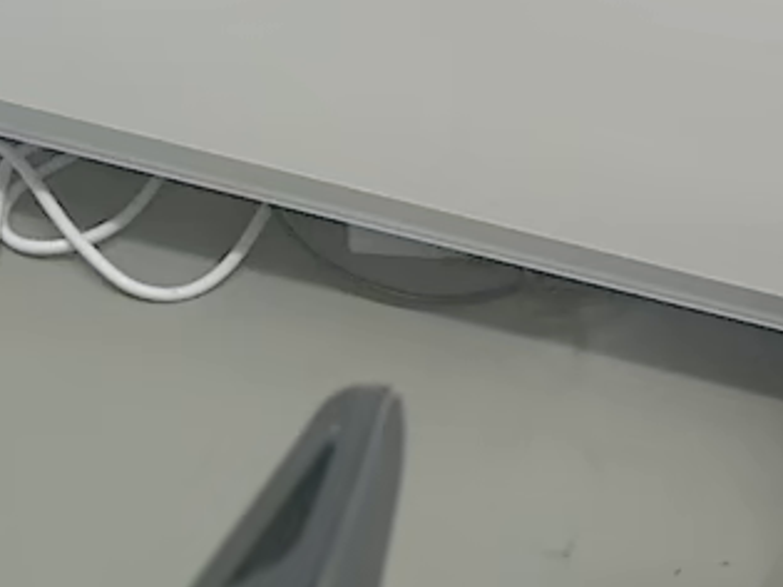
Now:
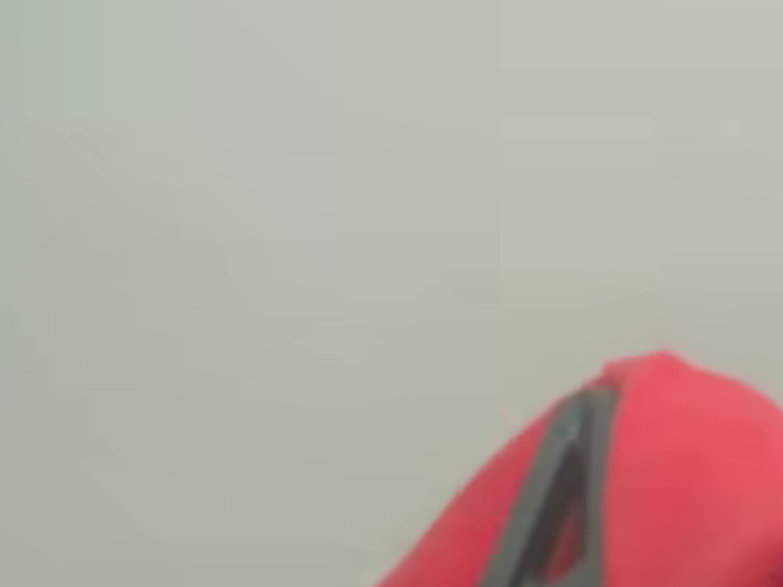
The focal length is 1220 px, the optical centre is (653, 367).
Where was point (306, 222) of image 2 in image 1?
out of view
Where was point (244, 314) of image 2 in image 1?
out of view
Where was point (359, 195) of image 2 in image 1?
out of view
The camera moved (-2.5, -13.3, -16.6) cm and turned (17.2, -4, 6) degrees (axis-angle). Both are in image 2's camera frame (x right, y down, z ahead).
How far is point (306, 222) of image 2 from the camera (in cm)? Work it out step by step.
Match in image 1: out of view, so can't triangulate
Depth ≈ 64.2 cm
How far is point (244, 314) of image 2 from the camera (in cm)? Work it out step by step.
Match in image 1: out of view, so can't triangulate
Depth ≈ 66.6 cm
